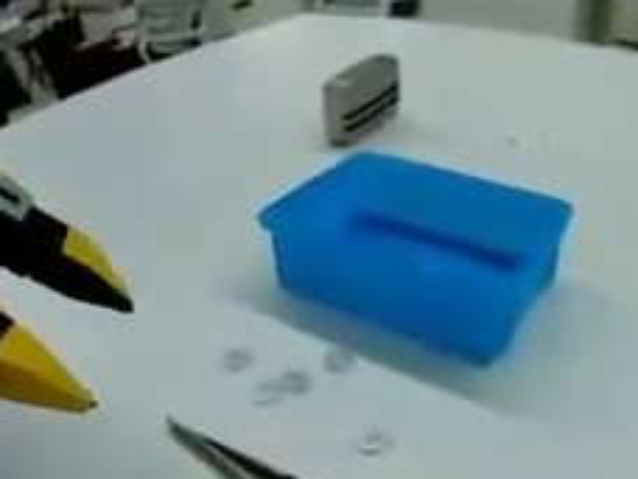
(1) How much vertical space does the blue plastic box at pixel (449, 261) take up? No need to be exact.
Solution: Its top is 5 cm up.
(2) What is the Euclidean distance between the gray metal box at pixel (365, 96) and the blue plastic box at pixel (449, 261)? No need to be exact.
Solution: I get 25 cm.
